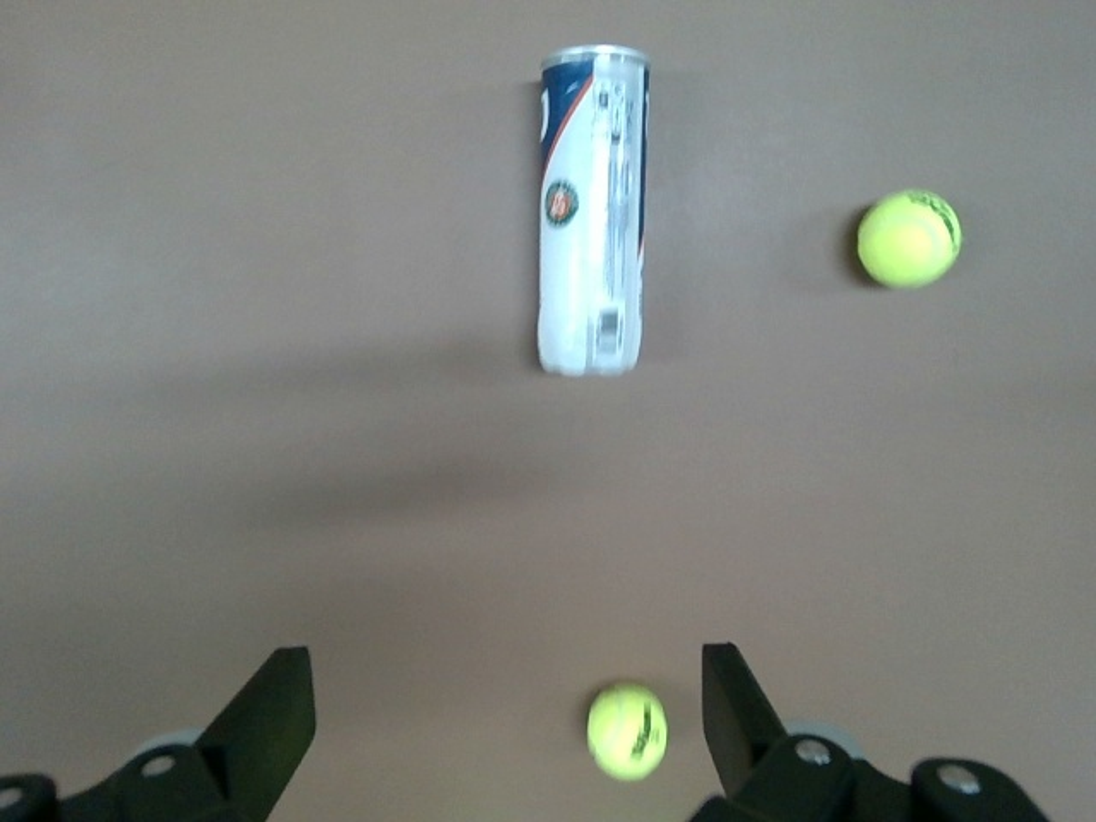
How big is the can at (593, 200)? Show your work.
Physical size ≈ 21.0 cm
Edges: (591, 374), (595, 45)
Size in the image = √((595 - 591)² + (374 - 45)²) = 329 px
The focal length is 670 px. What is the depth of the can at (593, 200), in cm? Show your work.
Depth = focal length · physical size / size in the image = 670 · 21.0 / 329 = 42.8 cm
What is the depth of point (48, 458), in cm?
53.5
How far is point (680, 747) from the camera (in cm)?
60.8
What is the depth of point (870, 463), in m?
0.55
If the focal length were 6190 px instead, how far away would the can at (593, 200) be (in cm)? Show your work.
Depth = focal length · physical size / size in the image = 6190 · 21.0 / 329 = 395.1 cm
